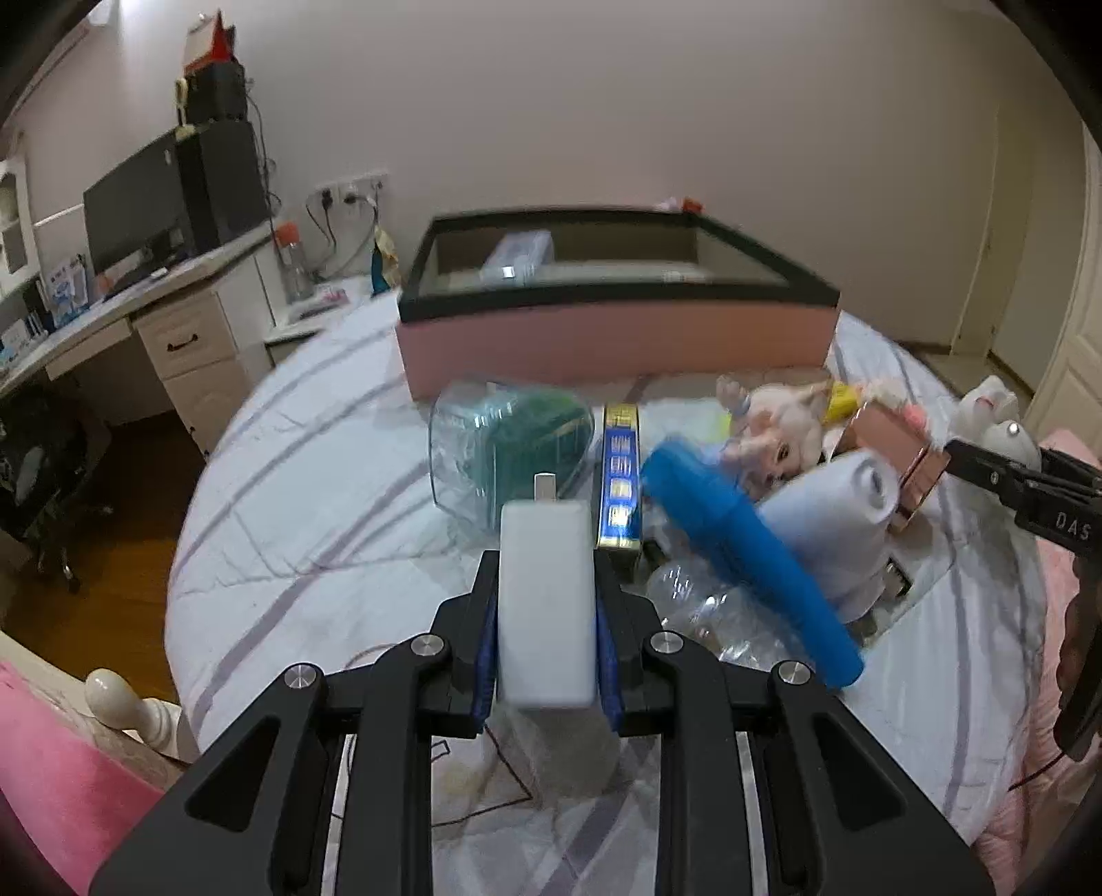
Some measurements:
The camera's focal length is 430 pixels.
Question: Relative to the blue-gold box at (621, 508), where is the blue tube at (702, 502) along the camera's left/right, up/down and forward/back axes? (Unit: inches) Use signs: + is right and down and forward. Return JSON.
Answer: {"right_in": 0.8, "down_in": -0.2, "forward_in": -0.7}

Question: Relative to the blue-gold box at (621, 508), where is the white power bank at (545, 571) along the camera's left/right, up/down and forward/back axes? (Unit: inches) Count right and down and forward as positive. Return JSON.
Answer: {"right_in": -1.0, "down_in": 0.4, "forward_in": -1.5}

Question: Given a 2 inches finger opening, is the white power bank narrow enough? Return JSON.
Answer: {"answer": true}

